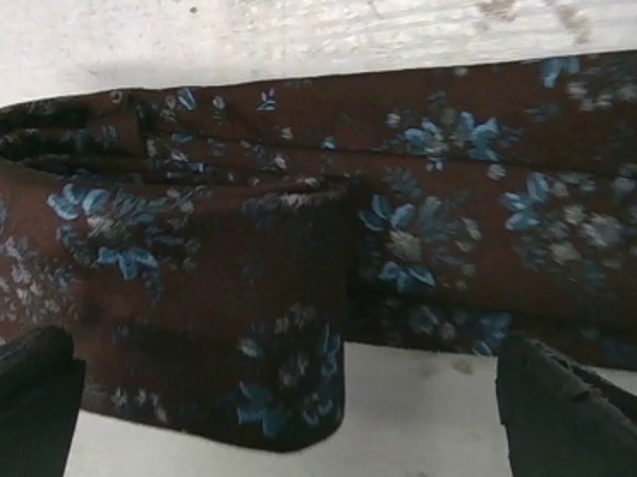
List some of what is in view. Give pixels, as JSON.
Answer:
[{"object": "dark brown tie", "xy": [615, 210]}]

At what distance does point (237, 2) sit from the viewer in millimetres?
191

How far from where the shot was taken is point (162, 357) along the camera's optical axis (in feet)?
0.50

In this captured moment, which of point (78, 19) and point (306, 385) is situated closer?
point (306, 385)

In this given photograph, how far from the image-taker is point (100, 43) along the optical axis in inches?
8.15

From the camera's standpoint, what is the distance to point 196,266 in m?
0.14

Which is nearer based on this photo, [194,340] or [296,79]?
[194,340]

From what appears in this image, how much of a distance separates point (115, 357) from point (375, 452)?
0.267 ft

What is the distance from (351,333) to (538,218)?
0.06 m

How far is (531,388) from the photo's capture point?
0.413 feet

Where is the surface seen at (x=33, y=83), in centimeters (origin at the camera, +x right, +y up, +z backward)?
(-8.3, 4.5, -21.7)

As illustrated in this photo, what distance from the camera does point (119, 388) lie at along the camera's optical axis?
0.527ft

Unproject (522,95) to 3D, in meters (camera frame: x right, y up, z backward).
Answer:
(0.046, 0.032, -0.168)

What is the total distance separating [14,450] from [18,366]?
0.044 feet

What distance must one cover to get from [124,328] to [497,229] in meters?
0.09

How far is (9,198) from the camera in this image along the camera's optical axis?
0.15 metres

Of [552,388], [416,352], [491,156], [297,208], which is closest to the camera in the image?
[552,388]

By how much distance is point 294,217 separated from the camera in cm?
14.2
